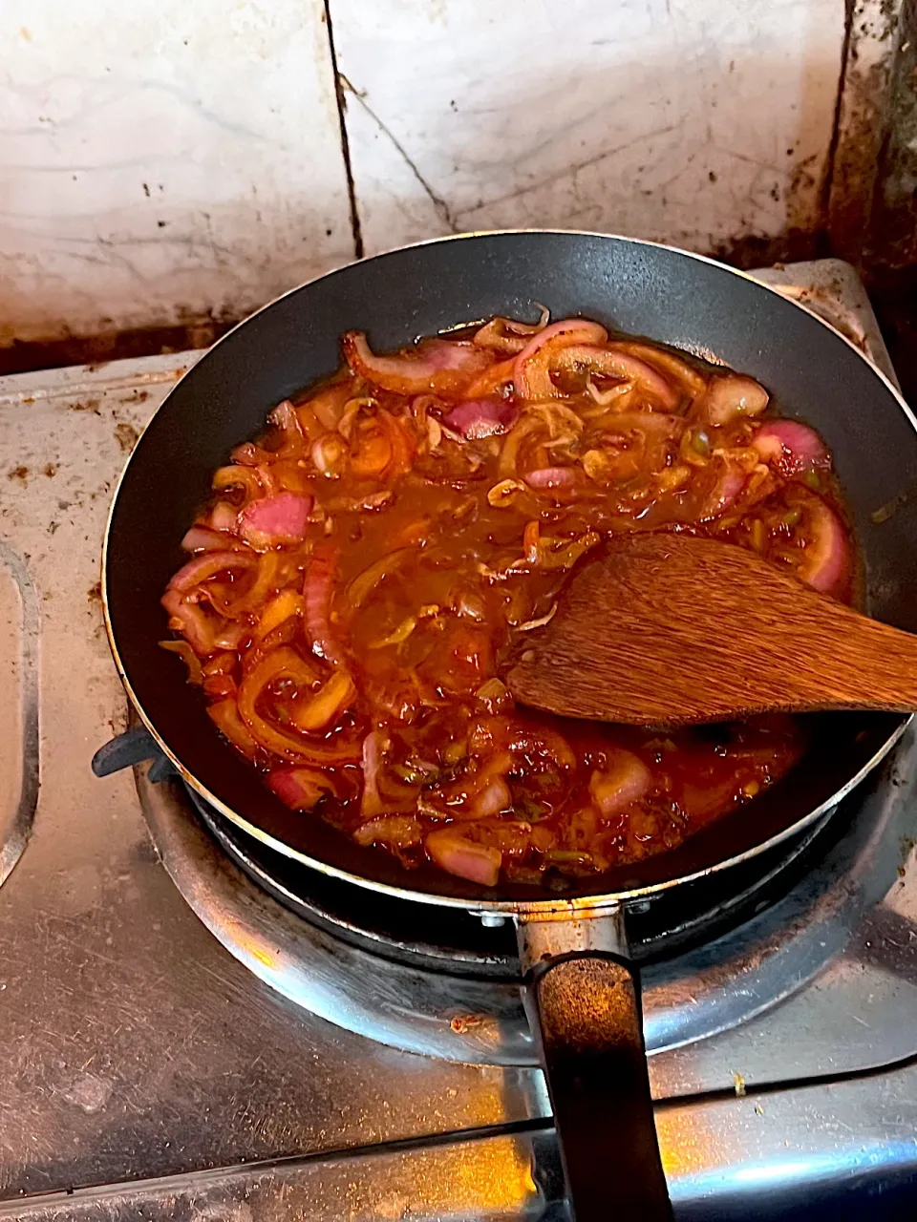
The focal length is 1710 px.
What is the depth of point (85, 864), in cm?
49.9
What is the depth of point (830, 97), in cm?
57.9
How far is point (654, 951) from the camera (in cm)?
48.1
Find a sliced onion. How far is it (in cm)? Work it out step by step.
Position in the image: (606, 370)
Endpoints: (545, 362), (671, 385)
Apparent size = √((671 − 545)² + (385 − 362)²) = 128 px
Physical size ≈ 4.2 cm
Depth = focal length × physical size / apparent size = 1710 × 4.2 / 128 = 56.1 cm
